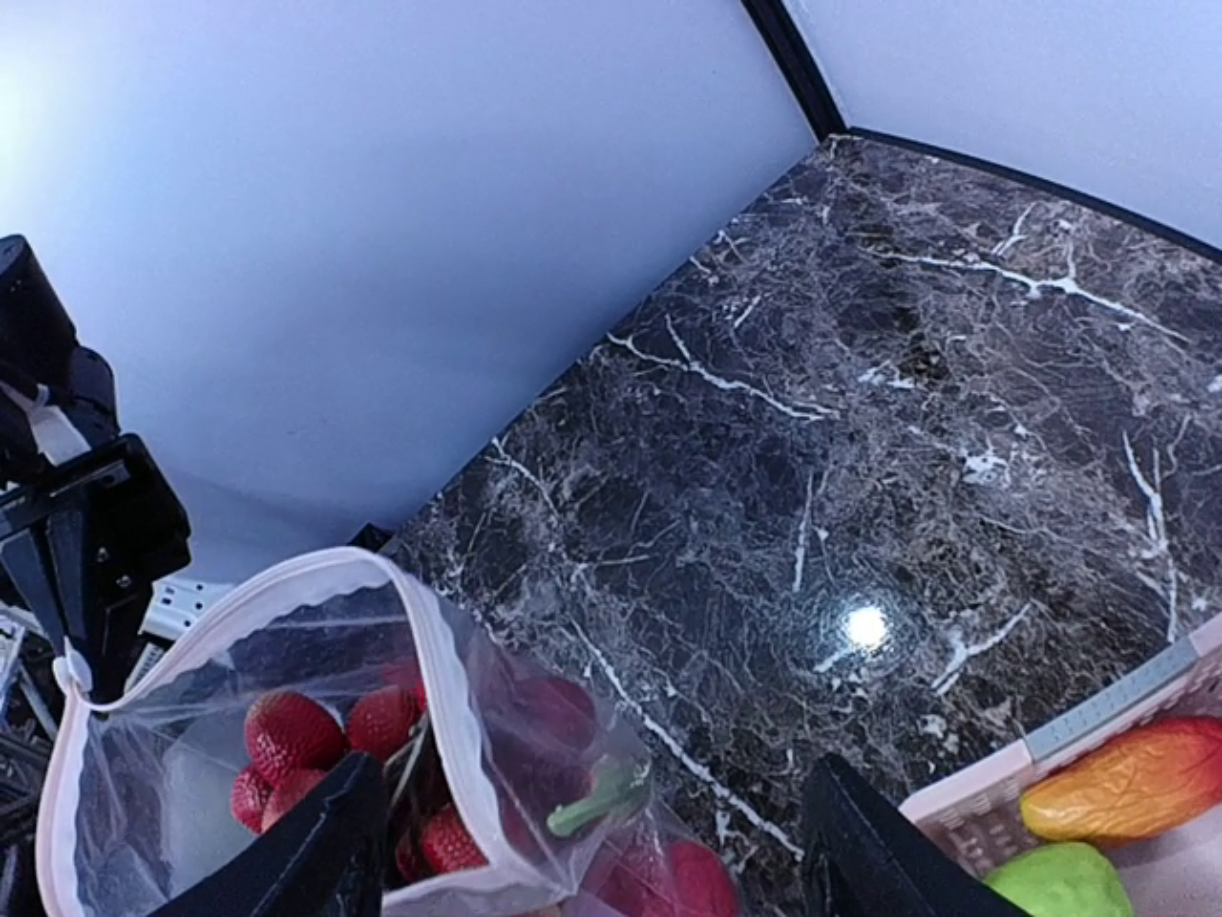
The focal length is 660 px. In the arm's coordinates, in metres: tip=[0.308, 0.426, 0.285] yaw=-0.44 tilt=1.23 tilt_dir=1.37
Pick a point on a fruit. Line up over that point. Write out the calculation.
Fruit: at (1117, 797)
Spot straight below the gripper: (894, 856)
Offset right in the image ~ 0.109 m
Offset up in the image ~ -0.006 m (as if seen from straight overhead; perspective puts the point's pixel above the landing spot)
Image right, in the arm's axes = (cos(yaw), sin(yaw)) = (cos(-0.44), sin(-0.44)) = (0.905, -0.426)
Image up, in the arm's axes = (-sin(yaw), cos(yaw)) = (0.426, 0.905)
Move = offset right * image right + offset up * image up = 0.109 * (0.905, -0.426) + (-0.006) * (0.426, 0.905) = (0.096, -0.052) m
New position = tip + move = (0.308, 0.426) + (0.096, -0.052) = (0.404, 0.374) m
Distance to move = sqrt(0.096**2 + (-0.052)**2) = 0.109 m
Already lined up (within 0.02 m)? 0.109 >= 0.02, so no
